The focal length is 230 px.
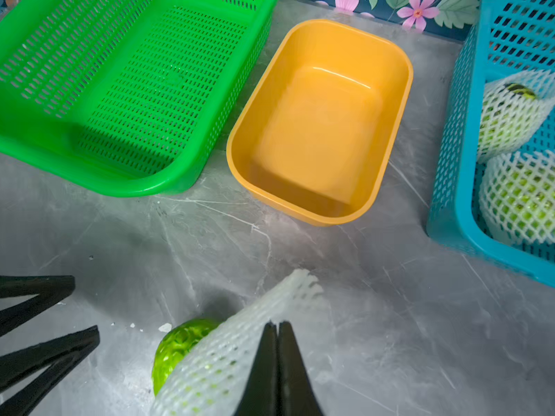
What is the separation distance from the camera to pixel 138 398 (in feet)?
0.77

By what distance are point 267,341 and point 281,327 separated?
12mm

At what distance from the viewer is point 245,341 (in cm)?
10.7

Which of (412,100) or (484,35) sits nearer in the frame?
(484,35)

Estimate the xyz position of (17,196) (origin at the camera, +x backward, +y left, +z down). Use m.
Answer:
(-0.289, 0.334, -0.014)

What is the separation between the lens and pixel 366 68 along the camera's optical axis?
1.060ft

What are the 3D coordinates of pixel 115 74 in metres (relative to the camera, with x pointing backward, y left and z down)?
(-0.341, 0.246, -0.188)

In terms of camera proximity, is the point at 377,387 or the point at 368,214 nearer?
the point at 377,387

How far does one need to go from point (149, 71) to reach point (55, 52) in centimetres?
10.6

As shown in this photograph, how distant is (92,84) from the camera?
0.32m

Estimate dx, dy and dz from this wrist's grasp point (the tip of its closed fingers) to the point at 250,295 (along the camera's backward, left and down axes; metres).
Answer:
(-0.168, 0.028, 0.044)

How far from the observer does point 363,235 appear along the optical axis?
11.28 inches

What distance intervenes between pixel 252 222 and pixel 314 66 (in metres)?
0.24

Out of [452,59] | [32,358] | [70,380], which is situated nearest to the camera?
[32,358]

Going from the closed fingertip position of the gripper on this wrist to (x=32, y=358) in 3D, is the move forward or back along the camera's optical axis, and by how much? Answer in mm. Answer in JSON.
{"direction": "forward", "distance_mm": 33}

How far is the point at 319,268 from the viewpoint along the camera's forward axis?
274mm

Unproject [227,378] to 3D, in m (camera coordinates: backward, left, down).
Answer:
(-0.105, 0.022, 0.071)

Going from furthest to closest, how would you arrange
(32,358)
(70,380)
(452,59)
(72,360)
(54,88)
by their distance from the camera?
(452,59)
(54,88)
(70,380)
(72,360)
(32,358)

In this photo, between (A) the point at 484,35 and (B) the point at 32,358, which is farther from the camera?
(A) the point at 484,35

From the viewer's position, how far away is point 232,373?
0.341 ft

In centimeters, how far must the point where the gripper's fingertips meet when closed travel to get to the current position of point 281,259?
17.9

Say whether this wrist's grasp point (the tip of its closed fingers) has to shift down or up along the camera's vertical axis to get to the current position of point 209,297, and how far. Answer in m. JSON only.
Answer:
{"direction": "down", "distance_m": 0.045}

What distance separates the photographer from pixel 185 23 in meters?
0.37

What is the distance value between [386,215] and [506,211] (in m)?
0.11

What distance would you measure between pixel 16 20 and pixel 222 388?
395 mm

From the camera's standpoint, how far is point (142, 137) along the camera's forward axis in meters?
0.31

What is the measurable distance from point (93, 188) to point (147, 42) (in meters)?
0.29
